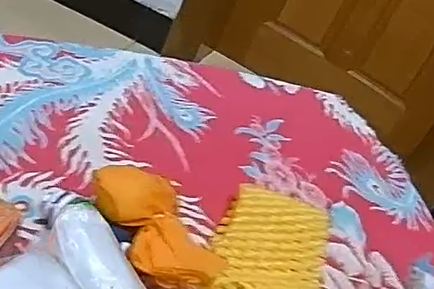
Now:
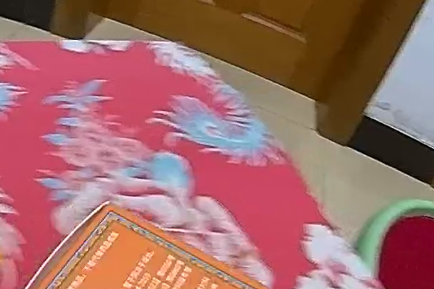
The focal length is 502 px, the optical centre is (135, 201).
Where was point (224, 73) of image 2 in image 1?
hidden
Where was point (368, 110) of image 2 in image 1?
out of view
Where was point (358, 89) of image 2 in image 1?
out of view
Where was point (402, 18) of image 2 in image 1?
out of view
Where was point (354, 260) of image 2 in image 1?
out of view
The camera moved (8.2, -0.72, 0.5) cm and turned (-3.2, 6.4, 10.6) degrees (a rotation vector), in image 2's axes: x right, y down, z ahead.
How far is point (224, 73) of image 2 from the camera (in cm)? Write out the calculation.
Same point in image 1: hidden, so can't triangulate
Estimated depth ≈ 156.6 cm
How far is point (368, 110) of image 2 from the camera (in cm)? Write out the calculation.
Same point in image 1: out of view, so can't triangulate
Estimated depth ≈ 138.4 cm
